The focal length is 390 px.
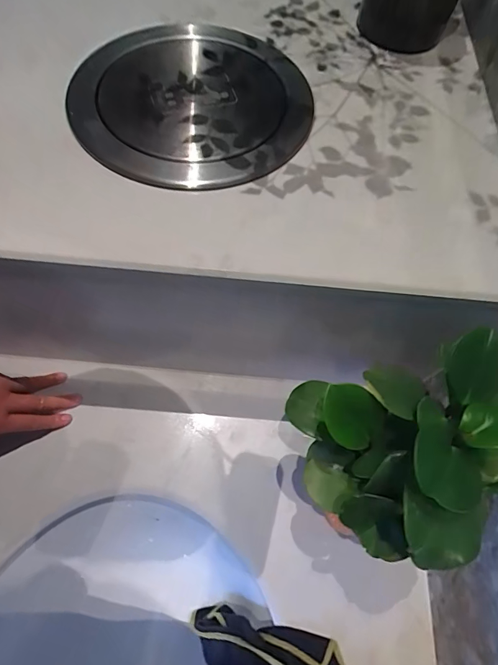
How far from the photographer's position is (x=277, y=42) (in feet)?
1.386

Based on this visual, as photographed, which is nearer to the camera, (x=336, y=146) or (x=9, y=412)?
(x=336, y=146)

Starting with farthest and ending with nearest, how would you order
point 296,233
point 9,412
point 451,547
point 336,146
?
point 9,412 > point 336,146 > point 296,233 > point 451,547

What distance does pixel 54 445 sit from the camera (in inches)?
18.58

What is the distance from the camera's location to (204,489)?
0.459m

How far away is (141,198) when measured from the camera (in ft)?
1.106

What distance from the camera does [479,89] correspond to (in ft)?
1.348

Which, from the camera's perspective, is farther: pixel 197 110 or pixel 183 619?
pixel 183 619

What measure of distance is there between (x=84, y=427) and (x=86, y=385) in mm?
55

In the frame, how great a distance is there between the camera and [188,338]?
0.496m

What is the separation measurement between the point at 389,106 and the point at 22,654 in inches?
29.03

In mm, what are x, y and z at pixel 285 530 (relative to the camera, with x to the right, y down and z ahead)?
(42, 229, 447)

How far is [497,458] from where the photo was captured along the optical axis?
0.291 metres

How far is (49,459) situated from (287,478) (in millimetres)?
287

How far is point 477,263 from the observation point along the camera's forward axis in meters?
0.314

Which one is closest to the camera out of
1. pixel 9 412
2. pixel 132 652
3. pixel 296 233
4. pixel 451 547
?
pixel 451 547

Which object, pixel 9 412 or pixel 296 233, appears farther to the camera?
pixel 9 412

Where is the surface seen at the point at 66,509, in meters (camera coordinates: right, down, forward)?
(-0.209, 0.203, 0.443)

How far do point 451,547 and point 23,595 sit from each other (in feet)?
1.545

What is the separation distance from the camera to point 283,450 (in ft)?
1.588

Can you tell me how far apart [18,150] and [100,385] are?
27.8 cm

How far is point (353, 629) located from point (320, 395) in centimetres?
27.3

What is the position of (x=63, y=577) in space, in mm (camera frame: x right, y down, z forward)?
(-228, 301, 476)
